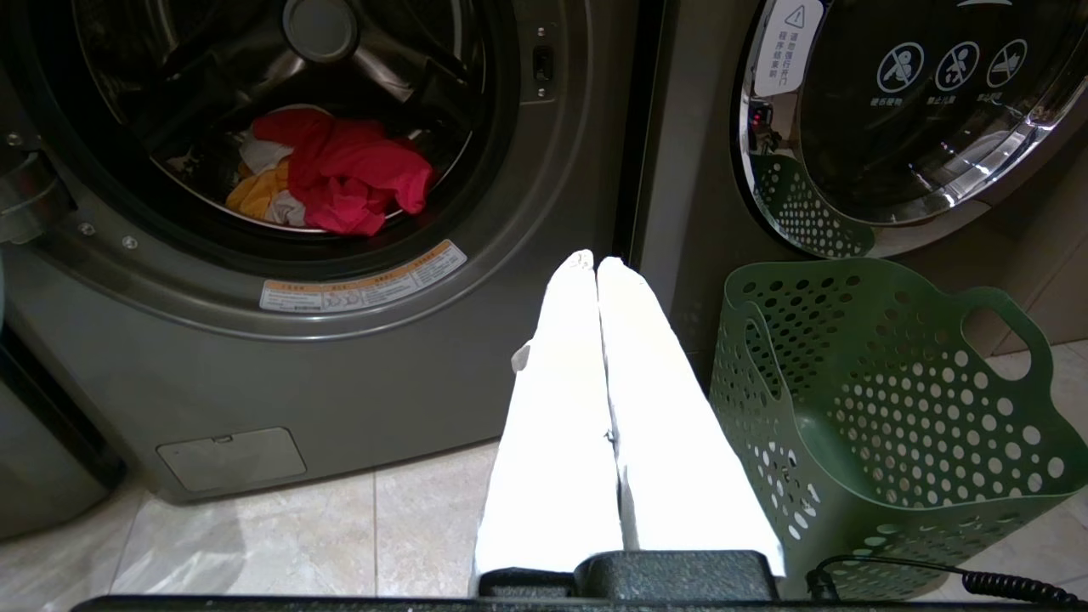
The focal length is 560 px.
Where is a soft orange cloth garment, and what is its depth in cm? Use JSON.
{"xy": [258, 189], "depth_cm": 72.2}
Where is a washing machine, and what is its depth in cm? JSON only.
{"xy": [855, 121], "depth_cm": 64.0}
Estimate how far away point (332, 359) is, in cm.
67.9
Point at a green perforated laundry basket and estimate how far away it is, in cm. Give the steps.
Pixel: (912, 453)
Opposite edges: (837, 261), (952, 564)
Size in pixels = sqrt((952 - 837)^2 + (564 - 261)^2) = 324 px
Actual size: about 38.5 cm
Distance from the camera = focal length * actual size / size in pixels = 560 * 38.5 / 324 = 66.5 cm
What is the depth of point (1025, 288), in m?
0.943
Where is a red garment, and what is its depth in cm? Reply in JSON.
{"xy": [357, 171], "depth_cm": 69.1}
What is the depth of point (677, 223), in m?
0.692
